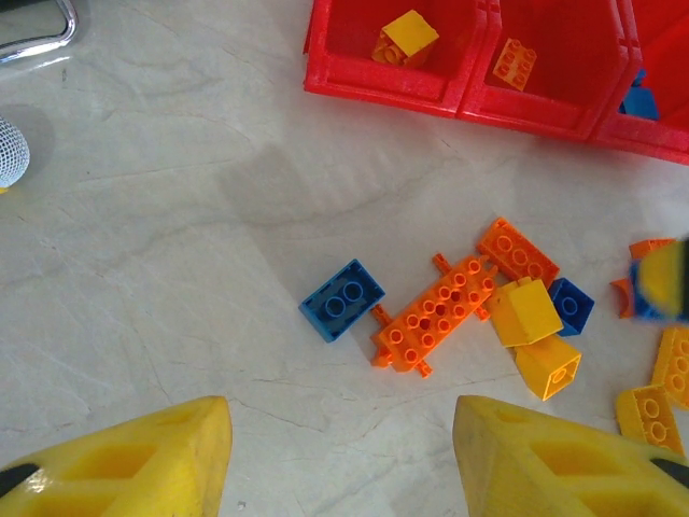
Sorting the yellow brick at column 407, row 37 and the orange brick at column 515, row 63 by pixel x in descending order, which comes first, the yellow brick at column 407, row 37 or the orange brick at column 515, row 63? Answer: The orange brick.
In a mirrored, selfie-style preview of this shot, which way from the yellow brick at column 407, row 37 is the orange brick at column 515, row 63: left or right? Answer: Left.
